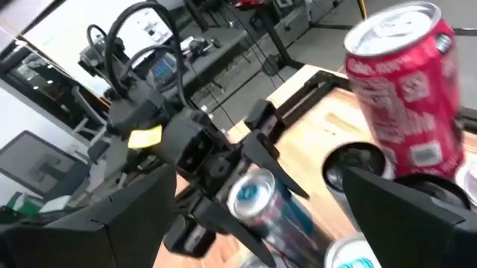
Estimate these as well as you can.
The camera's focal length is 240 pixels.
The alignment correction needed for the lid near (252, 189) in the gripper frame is 0.002 meters left and 0.071 meters down.
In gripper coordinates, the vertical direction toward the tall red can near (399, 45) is up.
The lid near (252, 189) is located 0.119 meters from the end effector's fingertips.
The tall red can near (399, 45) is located 0.113 meters from the end effector's fingertips.
